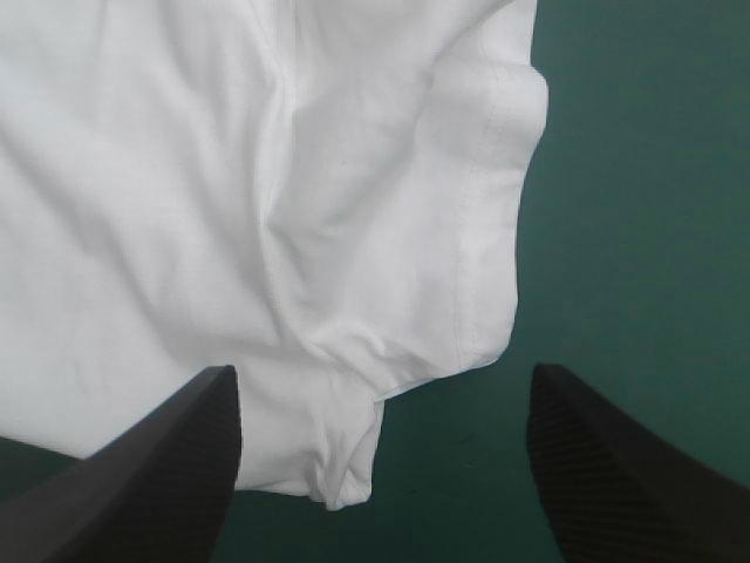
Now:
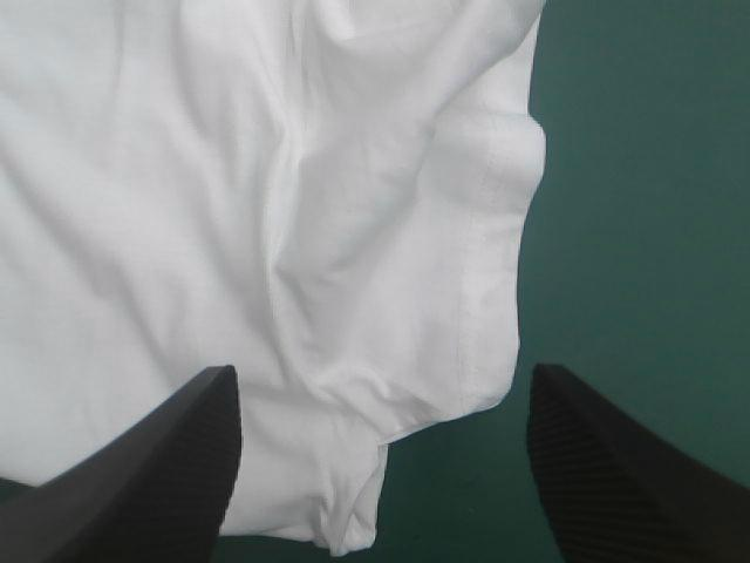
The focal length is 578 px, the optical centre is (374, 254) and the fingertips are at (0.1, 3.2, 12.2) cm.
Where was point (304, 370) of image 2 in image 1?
[298, 326]
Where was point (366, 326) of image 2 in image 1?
[361, 283]
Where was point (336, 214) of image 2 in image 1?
[330, 166]
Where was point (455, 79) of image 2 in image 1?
[455, 21]
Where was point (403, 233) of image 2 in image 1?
[400, 188]
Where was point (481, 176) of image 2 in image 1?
[481, 129]
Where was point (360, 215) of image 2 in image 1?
[354, 167]
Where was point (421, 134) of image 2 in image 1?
[419, 81]
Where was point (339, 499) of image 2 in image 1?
[334, 454]
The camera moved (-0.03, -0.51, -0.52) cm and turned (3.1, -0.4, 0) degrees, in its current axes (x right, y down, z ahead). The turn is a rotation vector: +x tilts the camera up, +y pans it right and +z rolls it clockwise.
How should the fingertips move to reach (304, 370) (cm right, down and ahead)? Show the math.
In image 1: (298, 326)
Lens distortion: small, but the point shifts too little to triangulate reliably
Depth ≈ 23.1 cm
Right of the camera = (x − centre x) × depth / focal length = (304 − 374) × 23.1 / 578 = -2.8 cm
Down from the camera = (y − centre y) × depth / focal length = (370 − 254) × 23.1 / 578 = 4.6 cm
From the fingertips = (right, down, depth) − fingertips = (-2.8, 4.6, 23.1) − (0.1, 3.2, 12.2) = (-2.9, 1.4, 10.9) cm
Would the fingertips close on that exact spot? no
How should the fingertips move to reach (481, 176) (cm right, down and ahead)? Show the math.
In image 1: (481, 129)
Lens distortion: small
With the camera's turn undone = (481, 129) rotated by (-3.1, 0.4, 0) degrees = (484, 161)
Disparity in y = 161 − 176 = -15 px
Pixels from centre = 161 − 254 = -93 px
Depth = (focal length × move down − pixels from centre × move ahead) / disparity = (578 × (-0.51) − (-93) × (-0.52)) / (-15) = (-294.78 − 48.36) / (-15) = -343.14 / (-15) = 22.9 cm
Right of the camera = (x − centre x) × depth / focal length = (481 − 374) × 22.9 / 578 = 4.2 cm
Down from the camera = (y − centre y) × depth / focal length = (176 − 254) × 22.9 / 578 = -3.1 cm
From the fingertips = (right, down, depth) − fingertips = (4.2, -3.1, 22.9) − (0.1, 3.2, 12.2) = (4.1, -6.3, 10.7) cm
Would the fingertips close on that exact spot? no
